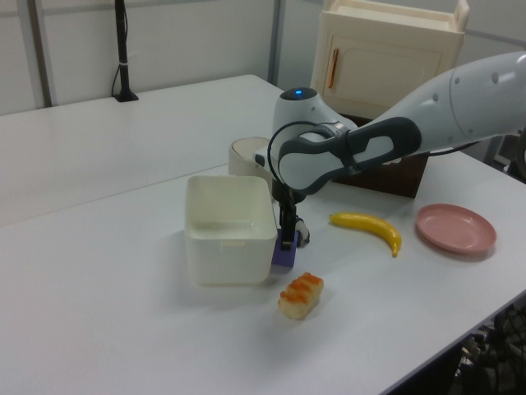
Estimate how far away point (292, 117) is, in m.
0.899
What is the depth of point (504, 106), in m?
0.643
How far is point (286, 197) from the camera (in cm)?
101.2
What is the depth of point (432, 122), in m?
0.704
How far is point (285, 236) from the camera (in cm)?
103.6
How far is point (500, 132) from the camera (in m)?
0.679
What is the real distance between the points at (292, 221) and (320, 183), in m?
0.198
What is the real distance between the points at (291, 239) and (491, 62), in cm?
51.5
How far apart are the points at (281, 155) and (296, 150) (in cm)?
3.4
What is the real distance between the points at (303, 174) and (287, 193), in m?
0.189
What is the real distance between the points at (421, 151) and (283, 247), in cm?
42.2
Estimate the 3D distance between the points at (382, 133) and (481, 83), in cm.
14.5
